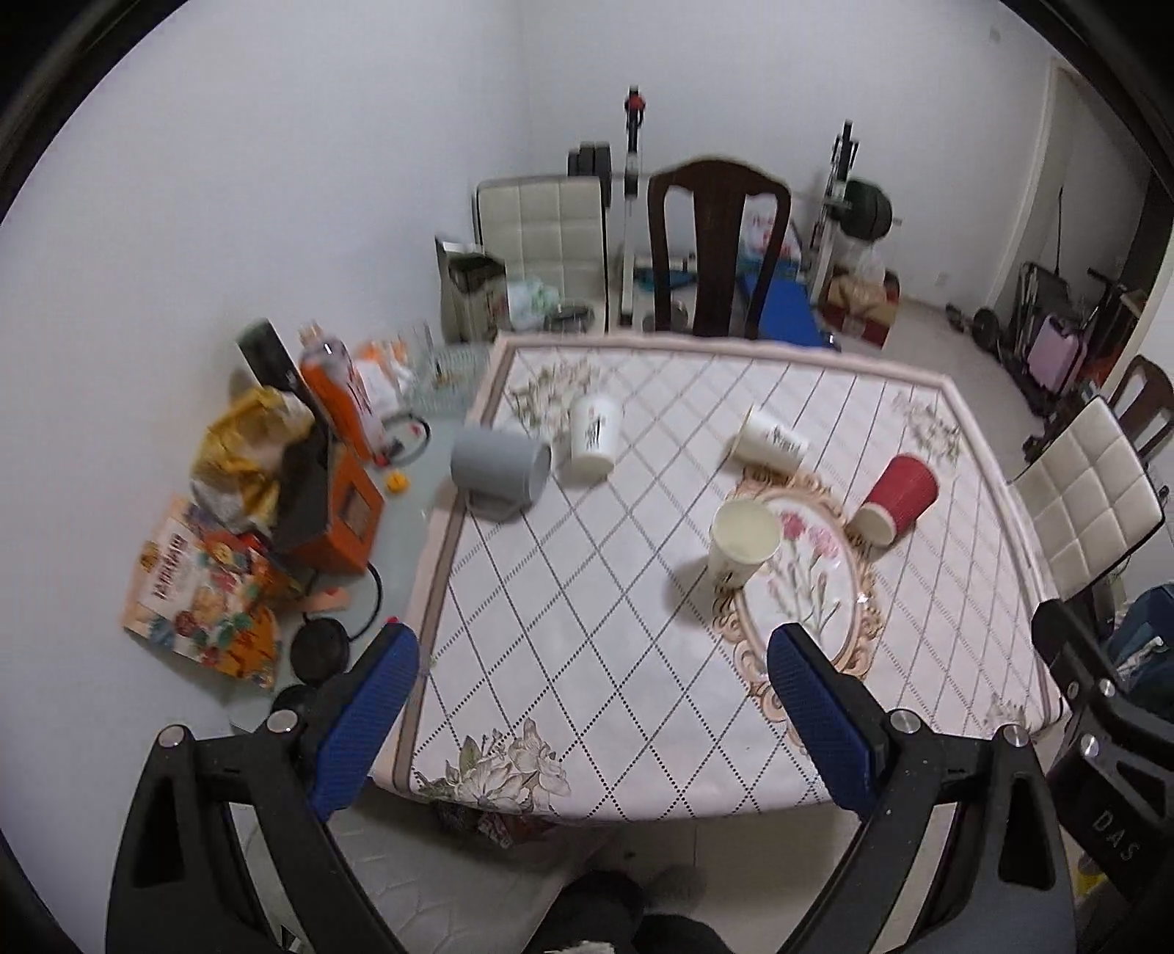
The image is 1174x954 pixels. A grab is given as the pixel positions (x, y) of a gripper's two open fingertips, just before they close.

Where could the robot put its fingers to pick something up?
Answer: [[704, 525], [778, 562]]

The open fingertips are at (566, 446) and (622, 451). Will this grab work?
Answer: Yes

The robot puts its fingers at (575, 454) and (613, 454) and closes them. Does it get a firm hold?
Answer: No

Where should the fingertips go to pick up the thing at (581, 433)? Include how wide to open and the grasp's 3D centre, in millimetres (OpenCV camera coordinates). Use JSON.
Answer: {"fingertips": [[563, 437], [627, 437]], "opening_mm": 82, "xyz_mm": [7, -77, 578]}

